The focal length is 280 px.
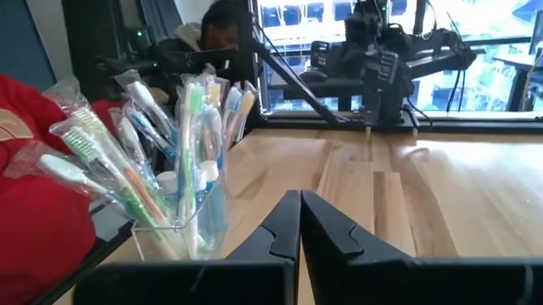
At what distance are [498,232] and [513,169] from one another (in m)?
0.208

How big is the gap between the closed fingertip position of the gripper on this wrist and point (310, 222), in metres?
0.027

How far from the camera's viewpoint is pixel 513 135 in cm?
60.9

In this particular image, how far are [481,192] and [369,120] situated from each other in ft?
1.080

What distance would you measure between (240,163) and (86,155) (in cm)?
35.0

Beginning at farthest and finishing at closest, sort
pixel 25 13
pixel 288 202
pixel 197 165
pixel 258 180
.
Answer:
pixel 25 13, pixel 258 180, pixel 197 165, pixel 288 202

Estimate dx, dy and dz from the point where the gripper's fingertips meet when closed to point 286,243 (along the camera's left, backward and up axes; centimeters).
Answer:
(0.8, 4.5, -0.3)

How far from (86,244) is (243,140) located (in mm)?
410

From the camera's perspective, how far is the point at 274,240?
0.066 m

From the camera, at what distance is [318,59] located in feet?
1.939

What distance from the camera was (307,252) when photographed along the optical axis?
9.0 cm

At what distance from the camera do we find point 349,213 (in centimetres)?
38.7

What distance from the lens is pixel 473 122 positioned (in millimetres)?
652

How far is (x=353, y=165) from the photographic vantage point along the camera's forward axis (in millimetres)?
525

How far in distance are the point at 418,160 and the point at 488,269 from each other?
21.57 inches

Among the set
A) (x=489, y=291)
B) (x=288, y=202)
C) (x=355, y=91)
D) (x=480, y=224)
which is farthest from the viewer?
(x=355, y=91)

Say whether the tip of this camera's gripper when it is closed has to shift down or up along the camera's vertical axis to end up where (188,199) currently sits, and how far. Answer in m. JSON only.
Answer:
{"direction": "down", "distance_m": 0.030}

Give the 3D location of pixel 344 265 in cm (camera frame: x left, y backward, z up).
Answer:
(-1.4, -5.7, -2.4)

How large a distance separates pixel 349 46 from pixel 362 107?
29.7 cm

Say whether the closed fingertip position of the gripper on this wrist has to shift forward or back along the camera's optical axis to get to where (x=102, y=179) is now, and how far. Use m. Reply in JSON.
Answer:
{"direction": "forward", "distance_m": 0.134}

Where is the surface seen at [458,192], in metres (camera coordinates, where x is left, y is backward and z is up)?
(-0.278, -0.416, -0.061)

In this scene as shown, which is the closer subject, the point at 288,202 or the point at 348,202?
the point at 288,202

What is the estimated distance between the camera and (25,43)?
5.249ft

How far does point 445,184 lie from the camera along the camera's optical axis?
441 millimetres

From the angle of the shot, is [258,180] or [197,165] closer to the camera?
[197,165]

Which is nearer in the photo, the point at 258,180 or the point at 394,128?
the point at 258,180

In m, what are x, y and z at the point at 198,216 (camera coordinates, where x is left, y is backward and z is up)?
(0.085, -0.297, -0.069)
